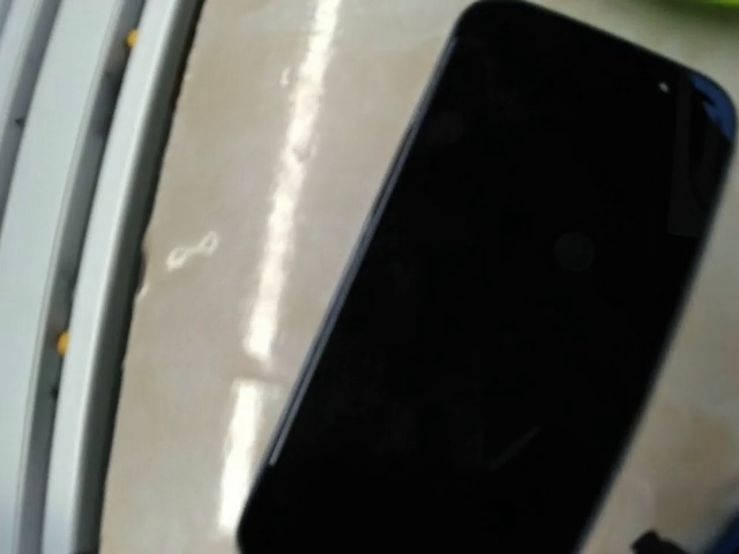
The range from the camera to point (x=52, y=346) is 14.7 cm.
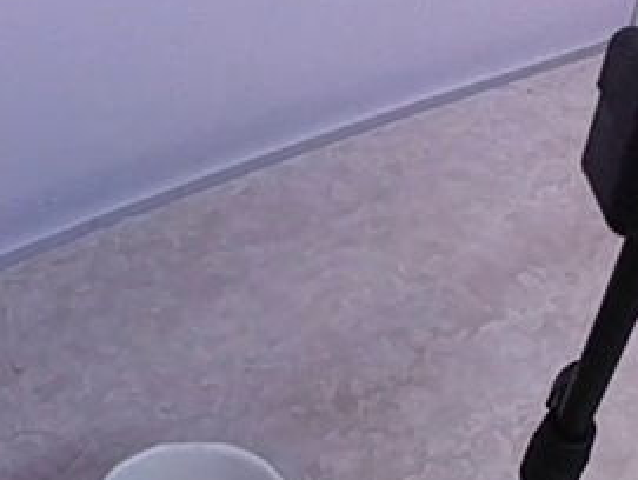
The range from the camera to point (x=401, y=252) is 56.8 cm.
